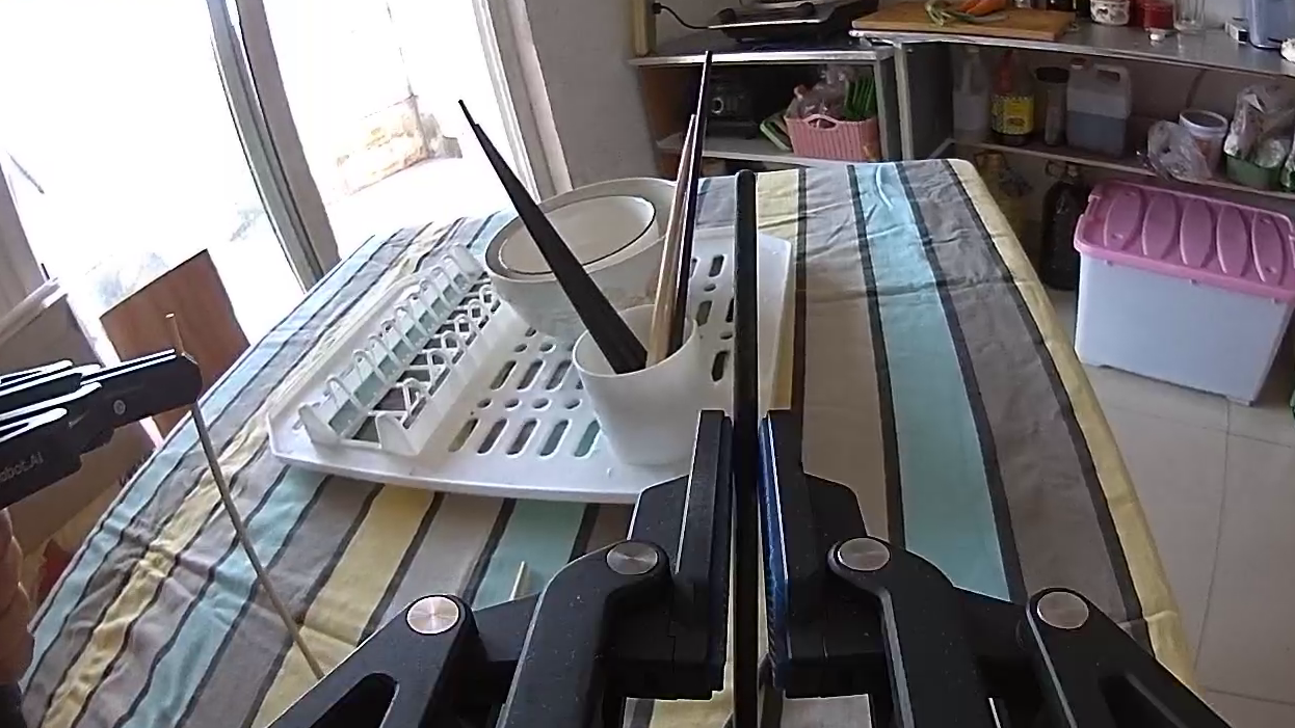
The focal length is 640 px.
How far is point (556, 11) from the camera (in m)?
1.44
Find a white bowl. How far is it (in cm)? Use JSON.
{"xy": [624, 273], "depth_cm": 39.2}
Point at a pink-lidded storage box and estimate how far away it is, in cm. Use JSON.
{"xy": [1189, 288], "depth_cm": 102.4}
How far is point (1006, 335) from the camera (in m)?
0.39
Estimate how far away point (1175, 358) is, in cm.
112.0
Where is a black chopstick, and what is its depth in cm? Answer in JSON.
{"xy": [617, 344], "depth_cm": 34.0}
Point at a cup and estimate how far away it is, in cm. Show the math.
Pixel: (646, 409)
Opposite edges: (594, 413), (709, 376)
Size in pixels = √((709 − 594)² + (413 − 376)²) = 121 px
True size ≈ 6.2 cm
Depth = focal length × true size ÷ size in pixels = 640 × 6.2 ÷ 121 = 32.8 cm
